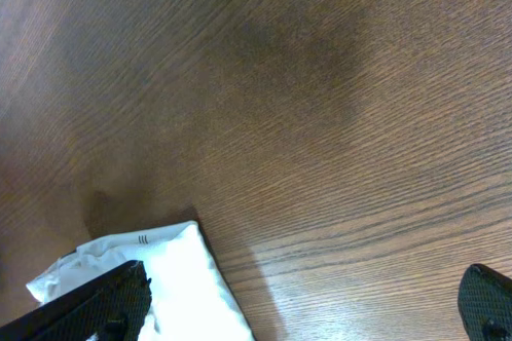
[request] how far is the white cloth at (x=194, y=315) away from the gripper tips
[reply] 23.0 centimetres
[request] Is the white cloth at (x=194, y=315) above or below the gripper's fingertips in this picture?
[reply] below
